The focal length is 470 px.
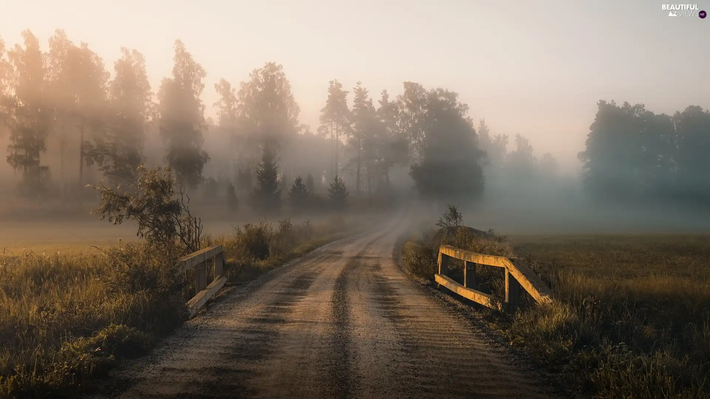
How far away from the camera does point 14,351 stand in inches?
213

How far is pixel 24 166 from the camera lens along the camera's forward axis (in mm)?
51938

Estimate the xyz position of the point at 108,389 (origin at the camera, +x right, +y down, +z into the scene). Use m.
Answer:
(-2.36, 1.81, 4.51)

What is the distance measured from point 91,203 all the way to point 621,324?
202 feet

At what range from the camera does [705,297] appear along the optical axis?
9266 millimetres

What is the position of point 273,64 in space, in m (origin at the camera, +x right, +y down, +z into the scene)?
(-12.81, -21.14, 73.75)

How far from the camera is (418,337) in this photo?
6660 mm

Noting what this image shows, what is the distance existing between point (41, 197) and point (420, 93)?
52850mm

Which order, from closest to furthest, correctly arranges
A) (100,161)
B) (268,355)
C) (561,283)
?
(268,355), (561,283), (100,161)

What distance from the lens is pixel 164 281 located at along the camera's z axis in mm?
7676

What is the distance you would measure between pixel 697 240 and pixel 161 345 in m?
35.9

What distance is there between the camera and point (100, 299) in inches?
304

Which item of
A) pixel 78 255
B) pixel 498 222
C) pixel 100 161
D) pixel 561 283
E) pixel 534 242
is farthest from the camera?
pixel 498 222

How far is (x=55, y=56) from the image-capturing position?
5731cm

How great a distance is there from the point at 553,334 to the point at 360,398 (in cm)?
306

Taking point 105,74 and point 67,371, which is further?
point 105,74

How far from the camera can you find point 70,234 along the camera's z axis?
127ft

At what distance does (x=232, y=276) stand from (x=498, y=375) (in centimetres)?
853

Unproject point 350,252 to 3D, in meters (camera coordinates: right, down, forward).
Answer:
(-0.23, 2.67, 23.86)

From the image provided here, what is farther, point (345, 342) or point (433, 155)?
point (433, 155)

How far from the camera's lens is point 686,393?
4.22 metres

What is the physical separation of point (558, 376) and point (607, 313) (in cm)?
290

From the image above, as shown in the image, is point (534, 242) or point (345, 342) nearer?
point (345, 342)
